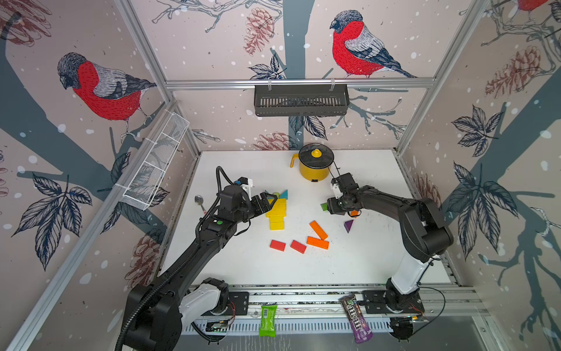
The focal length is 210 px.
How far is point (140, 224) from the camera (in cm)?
81.9
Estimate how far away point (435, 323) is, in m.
0.705
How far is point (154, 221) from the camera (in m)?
0.902
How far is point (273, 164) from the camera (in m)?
1.127
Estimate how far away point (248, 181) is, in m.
0.766
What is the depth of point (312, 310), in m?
0.737
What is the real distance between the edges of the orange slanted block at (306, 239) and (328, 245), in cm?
9.2
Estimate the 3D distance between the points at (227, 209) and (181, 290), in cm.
23.3
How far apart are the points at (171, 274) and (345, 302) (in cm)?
58.5
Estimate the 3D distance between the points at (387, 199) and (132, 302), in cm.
63.1
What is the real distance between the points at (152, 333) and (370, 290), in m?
0.710
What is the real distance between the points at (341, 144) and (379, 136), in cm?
21.4
